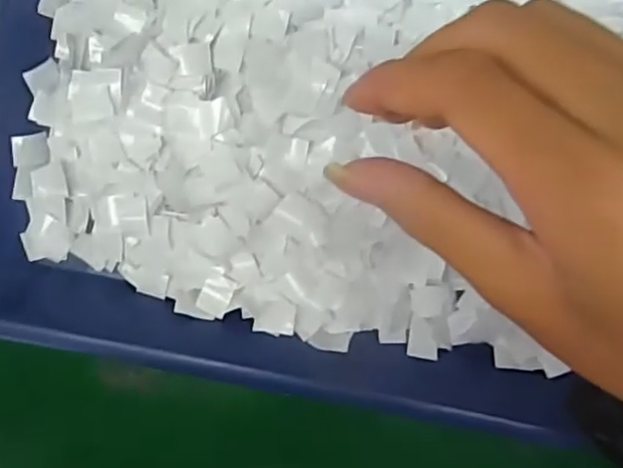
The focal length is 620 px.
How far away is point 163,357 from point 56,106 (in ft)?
0.436

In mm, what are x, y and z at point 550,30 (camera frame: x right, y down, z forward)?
(61, -52, 154)

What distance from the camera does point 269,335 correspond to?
30.8cm

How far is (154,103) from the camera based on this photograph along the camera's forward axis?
0.963ft

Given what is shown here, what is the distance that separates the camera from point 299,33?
295mm

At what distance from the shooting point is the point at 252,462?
1.221 ft

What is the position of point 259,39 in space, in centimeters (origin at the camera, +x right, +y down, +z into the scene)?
(-2.6, -9.5, 29.4)

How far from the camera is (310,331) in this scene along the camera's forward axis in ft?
1.012

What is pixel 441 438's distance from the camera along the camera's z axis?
36.7 centimetres

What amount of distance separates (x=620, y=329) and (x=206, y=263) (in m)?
0.199

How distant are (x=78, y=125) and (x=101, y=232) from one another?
0.178 ft

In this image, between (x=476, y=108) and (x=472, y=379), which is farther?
(x=472, y=379)

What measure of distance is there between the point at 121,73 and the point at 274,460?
0.235 meters

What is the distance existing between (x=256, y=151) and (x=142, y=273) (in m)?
0.085

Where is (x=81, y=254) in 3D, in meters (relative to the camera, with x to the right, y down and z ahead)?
(-0.118, 0.010, 0.318)

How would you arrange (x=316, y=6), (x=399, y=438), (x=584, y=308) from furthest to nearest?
(x=399, y=438) → (x=316, y=6) → (x=584, y=308)

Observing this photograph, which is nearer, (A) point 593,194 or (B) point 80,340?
(A) point 593,194

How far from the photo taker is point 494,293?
0.172 metres

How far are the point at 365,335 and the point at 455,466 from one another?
4.16 inches

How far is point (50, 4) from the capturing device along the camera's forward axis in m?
0.295

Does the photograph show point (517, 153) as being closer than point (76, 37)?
Yes

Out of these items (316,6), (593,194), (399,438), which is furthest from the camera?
(399,438)

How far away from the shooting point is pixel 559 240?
140 mm
